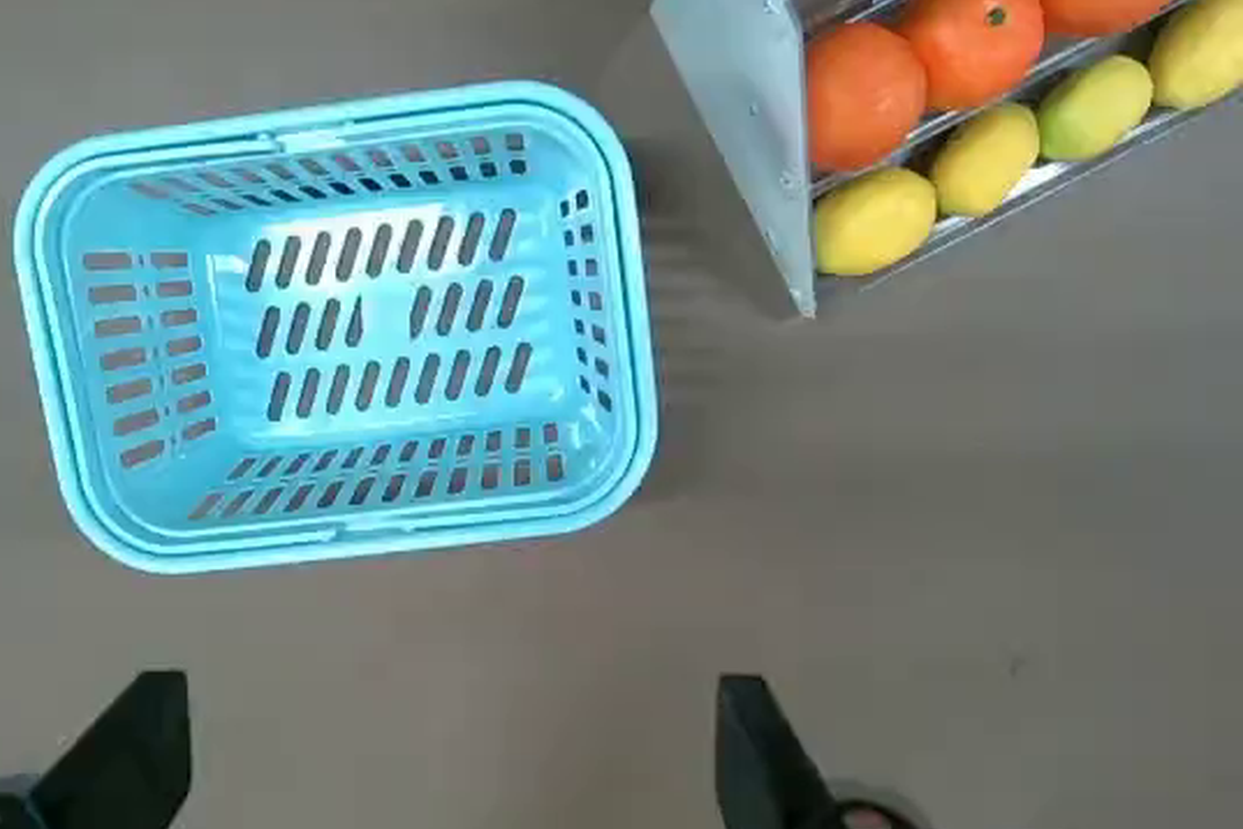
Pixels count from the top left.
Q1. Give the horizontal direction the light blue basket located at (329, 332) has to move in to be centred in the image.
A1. Right

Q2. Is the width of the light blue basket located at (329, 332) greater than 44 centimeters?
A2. No

